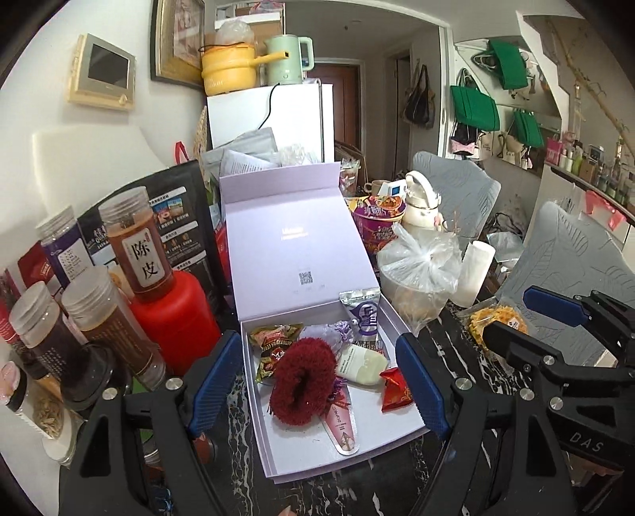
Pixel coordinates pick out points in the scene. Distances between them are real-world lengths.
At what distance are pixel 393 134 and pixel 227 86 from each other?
263.1cm

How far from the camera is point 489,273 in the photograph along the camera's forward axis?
145.9 centimetres

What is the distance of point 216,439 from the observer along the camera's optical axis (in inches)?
9.32

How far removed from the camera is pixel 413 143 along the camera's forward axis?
2109 mm

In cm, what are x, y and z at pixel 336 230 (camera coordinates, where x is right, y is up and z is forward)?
(3.5, 6.6, 41.8)

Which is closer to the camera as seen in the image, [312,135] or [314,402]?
[314,402]

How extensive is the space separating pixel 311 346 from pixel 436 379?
0.629 ft

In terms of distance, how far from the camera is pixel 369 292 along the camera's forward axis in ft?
1.22

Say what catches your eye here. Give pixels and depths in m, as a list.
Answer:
- open lilac box (278,246): 0.392 m
- amber jar (136,241): 0.192 m

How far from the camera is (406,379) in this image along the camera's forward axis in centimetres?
9.7

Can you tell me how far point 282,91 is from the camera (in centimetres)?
76.5

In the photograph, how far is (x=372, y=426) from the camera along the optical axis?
0.25 m

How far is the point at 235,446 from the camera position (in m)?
0.23

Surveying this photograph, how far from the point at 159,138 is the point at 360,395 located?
2.584ft

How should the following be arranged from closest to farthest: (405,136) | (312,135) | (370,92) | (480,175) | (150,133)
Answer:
(150,133) < (480,175) < (312,135) < (405,136) < (370,92)

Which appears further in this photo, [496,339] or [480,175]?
[480,175]

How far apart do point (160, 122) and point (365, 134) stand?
3.46 meters

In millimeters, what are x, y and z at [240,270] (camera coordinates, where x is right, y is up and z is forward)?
(-118, -3, 366)
